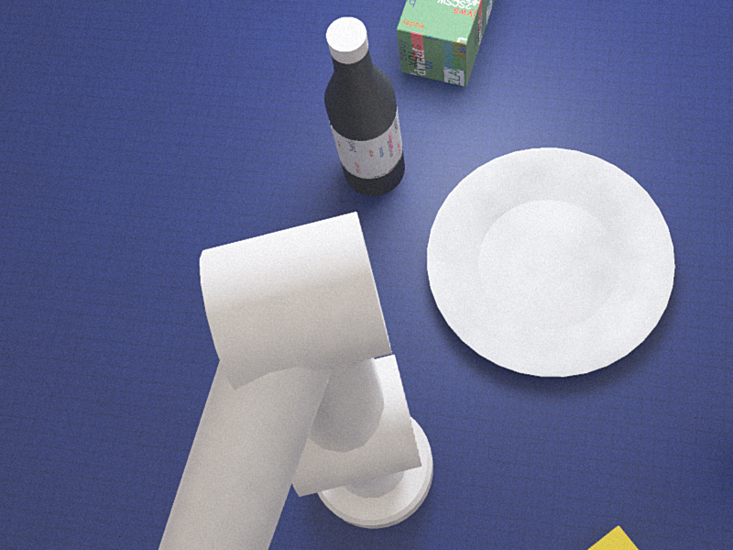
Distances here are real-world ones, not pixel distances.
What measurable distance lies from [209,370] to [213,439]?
15.00 inches

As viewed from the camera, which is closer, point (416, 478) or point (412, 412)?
point (416, 478)

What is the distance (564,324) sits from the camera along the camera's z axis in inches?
34.66

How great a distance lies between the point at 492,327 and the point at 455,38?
10.56 inches

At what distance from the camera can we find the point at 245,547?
1.771ft

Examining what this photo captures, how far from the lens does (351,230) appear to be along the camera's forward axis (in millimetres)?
504

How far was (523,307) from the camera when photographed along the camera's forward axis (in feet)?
2.92

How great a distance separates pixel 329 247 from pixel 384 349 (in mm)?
62

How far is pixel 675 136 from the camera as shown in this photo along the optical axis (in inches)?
36.82

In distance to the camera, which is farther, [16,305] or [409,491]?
[16,305]

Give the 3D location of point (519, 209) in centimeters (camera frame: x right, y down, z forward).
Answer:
(14.4, -6.2, 92.1)

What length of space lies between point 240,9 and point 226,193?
0.21m

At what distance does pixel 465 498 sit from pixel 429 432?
0.07 m

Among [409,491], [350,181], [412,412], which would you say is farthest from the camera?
[350,181]

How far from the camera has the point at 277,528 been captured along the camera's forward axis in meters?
0.85

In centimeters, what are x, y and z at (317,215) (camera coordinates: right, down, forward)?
(-4.7, -5.7, 94.4)

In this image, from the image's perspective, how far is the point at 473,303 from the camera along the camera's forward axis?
88.9 centimetres

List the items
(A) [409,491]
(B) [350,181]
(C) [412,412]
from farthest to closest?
(B) [350,181] > (C) [412,412] > (A) [409,491]

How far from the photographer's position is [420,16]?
36.15 inches

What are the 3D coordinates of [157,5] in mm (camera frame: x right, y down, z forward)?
(-223, -287, 1045)

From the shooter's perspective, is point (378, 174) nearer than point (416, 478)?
No

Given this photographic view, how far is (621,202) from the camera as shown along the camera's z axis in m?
0.91

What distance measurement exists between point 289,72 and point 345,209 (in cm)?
16.5
